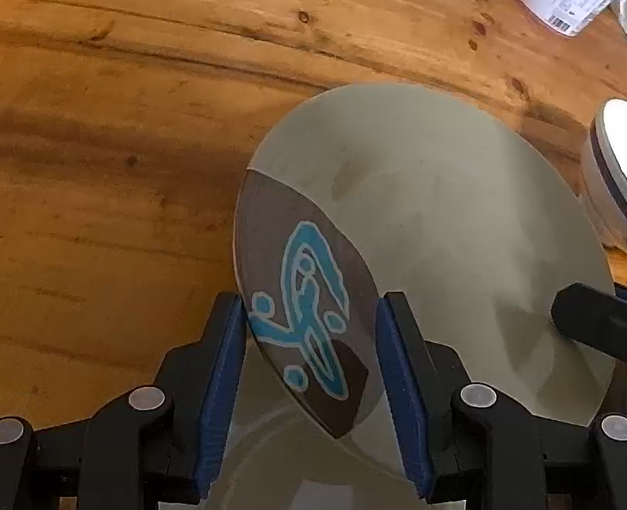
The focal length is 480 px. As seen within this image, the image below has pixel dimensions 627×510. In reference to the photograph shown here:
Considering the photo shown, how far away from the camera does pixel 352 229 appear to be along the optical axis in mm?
151

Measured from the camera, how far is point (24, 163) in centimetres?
17.5

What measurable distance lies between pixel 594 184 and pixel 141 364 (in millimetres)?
250

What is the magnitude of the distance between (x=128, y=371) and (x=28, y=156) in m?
0.103

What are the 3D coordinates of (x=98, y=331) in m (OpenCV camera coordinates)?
(-0.079, 0.030, 0.162)

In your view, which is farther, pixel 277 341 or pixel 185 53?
pixel 185 53

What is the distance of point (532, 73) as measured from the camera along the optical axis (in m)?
0.343

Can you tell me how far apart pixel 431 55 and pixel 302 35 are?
9.6 centimetres

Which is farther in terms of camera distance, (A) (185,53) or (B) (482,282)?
(A) (185,53)

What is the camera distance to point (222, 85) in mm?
228

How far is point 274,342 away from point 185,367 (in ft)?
0.099

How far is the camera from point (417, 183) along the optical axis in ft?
0.549

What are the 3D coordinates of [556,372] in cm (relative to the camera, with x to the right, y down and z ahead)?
(8.4, 4.4, 14.8)

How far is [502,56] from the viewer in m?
0.336

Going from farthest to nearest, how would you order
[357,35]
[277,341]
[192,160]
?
1. [357,35]
2. [192,160]
3. [277,341]

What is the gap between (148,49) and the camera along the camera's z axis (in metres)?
0.222

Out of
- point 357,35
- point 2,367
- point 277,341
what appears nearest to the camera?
point 277,341

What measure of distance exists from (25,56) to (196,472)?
0.223m

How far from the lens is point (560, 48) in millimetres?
389

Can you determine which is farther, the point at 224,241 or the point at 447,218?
the point at 224,241

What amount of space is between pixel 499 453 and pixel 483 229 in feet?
0.378

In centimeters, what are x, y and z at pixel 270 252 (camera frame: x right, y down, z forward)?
(-1.2, -0.1, 13.0)

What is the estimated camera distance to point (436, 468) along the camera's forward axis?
7.0 centimetres
